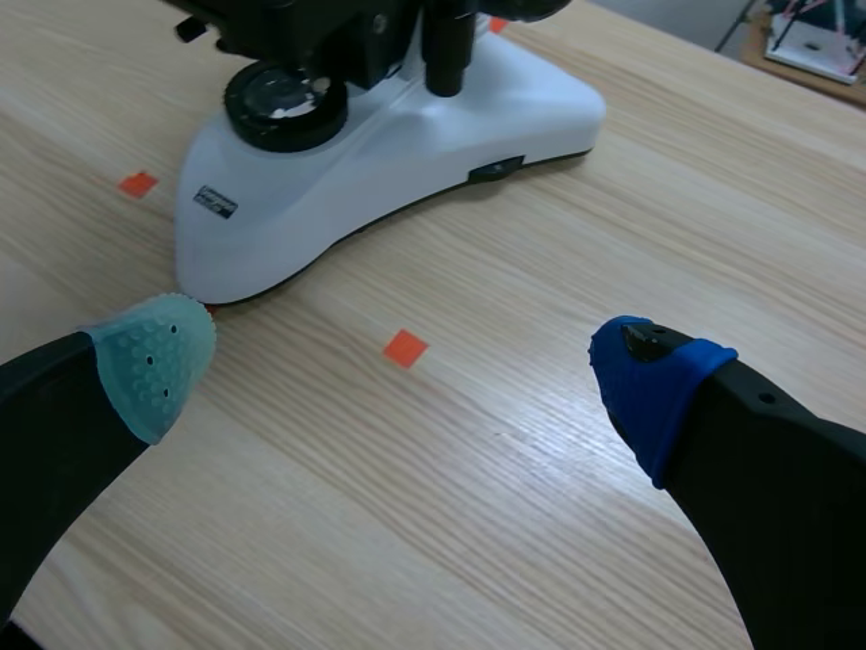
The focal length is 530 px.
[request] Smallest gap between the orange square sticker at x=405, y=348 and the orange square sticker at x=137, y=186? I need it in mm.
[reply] 195
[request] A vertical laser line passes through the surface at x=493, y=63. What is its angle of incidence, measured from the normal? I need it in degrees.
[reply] 12
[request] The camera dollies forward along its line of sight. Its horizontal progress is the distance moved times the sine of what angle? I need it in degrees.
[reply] 29
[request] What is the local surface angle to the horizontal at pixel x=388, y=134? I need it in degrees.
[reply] 37
